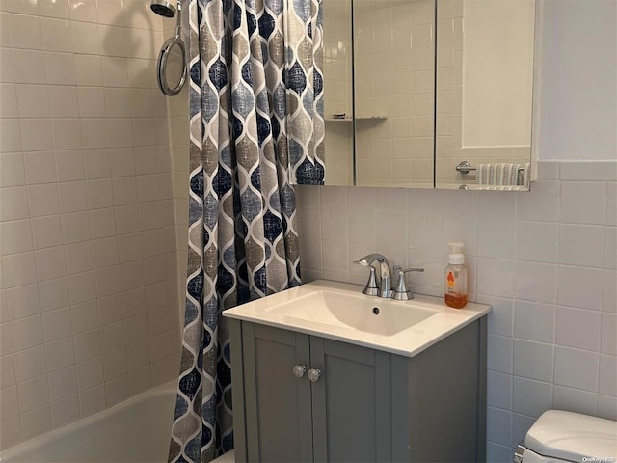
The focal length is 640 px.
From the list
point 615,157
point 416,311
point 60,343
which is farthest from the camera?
point 60,343

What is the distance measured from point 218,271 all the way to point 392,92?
758 mm

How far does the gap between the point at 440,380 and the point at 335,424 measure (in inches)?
11.0

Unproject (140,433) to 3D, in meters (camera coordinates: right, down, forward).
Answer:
(-0.62, 0.74, 2.35)

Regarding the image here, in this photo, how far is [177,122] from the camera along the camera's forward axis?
236 cm

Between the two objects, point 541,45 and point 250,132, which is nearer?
point 541,45

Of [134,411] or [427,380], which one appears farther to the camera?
[134,411]

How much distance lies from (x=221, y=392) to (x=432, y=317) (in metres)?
0.77

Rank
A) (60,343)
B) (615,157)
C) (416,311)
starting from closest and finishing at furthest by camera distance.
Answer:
1. (615,157)
2. (416,311)
3. (60,343)

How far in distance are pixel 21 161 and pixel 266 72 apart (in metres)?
0.80

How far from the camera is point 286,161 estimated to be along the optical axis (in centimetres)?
202

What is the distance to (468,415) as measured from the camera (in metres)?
1.68

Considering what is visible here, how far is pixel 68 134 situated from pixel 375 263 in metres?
1.07

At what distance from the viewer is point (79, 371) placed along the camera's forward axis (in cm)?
216

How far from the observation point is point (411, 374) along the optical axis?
4.69ft

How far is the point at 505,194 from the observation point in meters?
1.66

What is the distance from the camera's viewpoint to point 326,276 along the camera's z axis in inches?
82.0

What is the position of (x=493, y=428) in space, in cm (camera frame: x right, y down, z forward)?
(51, 55, 177)

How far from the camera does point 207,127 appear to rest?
6.21 feet

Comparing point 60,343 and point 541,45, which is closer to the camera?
point 541,45

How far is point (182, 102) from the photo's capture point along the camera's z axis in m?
2.32

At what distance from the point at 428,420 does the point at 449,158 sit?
67cm

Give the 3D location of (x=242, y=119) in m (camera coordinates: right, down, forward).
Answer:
(-0.20, -0.34, 1.90)
